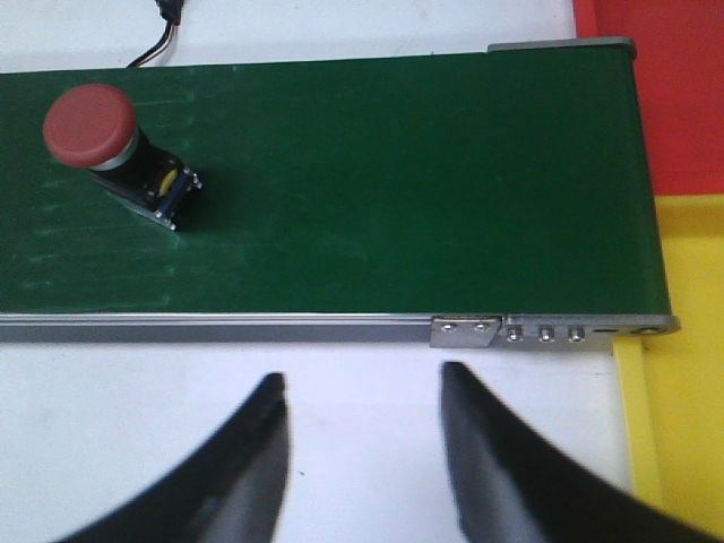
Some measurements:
<question>Of two statements, 'the yellow tray located at (x=670, y=373) is left of the centre' and 'the yellow tray located at (x=670, y=373) is right of the centre', which is true, the first or the second?</question>
<answer>the second</answer>
<question>To centre the yellow tray located at (x=670, y=373) in the photo, should the yellow tray located at (x=670, y=373) be slid left or right, as seen from the camera?</question>
<answer>left</answer>
<question>If someone accidentally deleted half the image and the red button located at (x=88, y=125) vanished, which half went, right or left?</question>
<answer>left</answer>
<question>If I poke the red button located at (x=88, y=125) on its left side, will it slide toward the centre of the photo?</question>
<answer>yes</answer>
